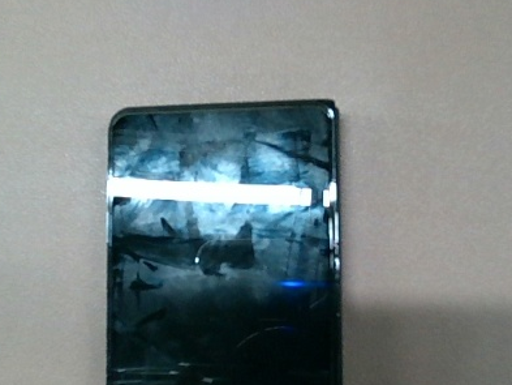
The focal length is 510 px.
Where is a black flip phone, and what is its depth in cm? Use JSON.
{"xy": [223, 291], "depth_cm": 15.4}
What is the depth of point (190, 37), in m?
0.17
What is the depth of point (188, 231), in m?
0.16
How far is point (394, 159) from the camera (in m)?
0.16
